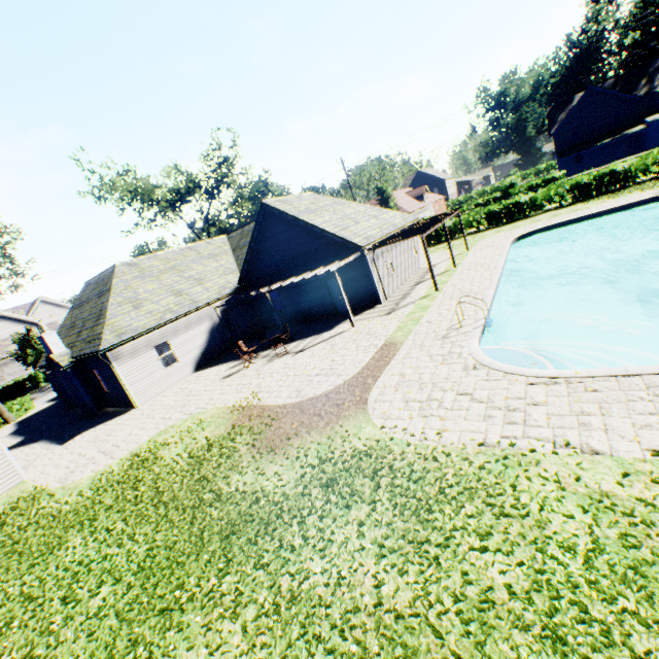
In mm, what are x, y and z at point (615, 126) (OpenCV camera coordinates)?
(42980, -30589, 49562)

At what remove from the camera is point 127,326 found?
17.5 meters

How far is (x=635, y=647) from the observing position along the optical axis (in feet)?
10.5

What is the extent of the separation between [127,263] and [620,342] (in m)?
26.7

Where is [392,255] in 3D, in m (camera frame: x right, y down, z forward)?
(4.07, -4.74, 21.20)

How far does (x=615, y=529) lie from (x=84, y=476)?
1444cm

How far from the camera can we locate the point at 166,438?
1209 cm

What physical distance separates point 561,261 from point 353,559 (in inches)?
1002

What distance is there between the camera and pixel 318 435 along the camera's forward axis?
865 centimetres

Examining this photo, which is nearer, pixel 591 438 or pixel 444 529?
pixel 444 529

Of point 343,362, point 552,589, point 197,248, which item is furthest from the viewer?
point 197,248

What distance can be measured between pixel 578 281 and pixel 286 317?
17918mm

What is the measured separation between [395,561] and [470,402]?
4026 millimetres

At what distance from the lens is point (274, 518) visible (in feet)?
21.1

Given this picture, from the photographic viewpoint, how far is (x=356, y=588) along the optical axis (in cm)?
463

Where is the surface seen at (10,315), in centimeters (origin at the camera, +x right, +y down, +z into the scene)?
(-4688, -204, 4847)

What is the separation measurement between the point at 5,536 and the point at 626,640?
14.1 m

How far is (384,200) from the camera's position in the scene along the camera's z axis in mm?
51625

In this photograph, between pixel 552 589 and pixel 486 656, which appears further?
pixel 552 589

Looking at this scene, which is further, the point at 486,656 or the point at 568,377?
the point at 568,377

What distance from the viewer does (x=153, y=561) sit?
6.51 meters

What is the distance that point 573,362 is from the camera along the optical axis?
8953 mm

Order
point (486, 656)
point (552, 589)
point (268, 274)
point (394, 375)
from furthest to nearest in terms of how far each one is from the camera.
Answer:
point (268, 274) → point (394, 375) → point (552, 589) → point (486, 656)
